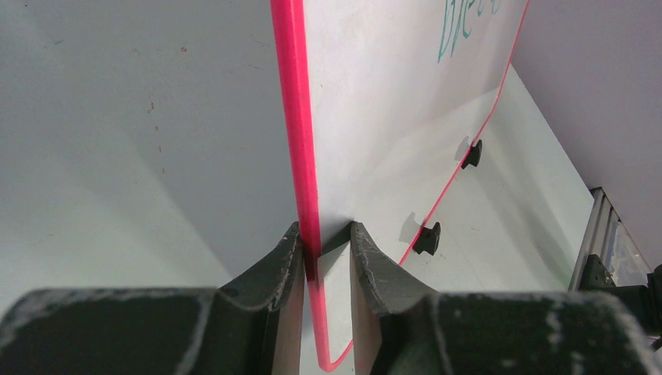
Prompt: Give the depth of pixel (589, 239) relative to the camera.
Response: about 0.551 m

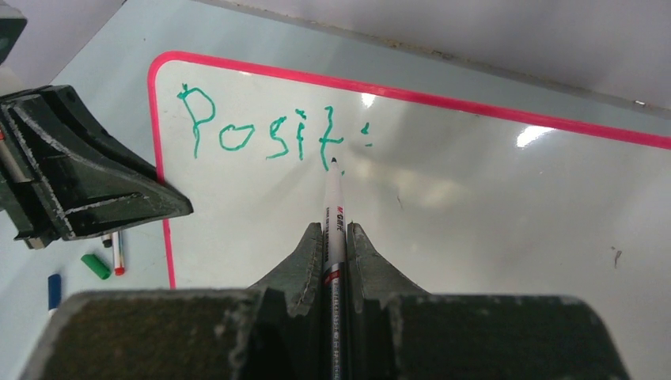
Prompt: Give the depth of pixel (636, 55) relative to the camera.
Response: about 0.416 m

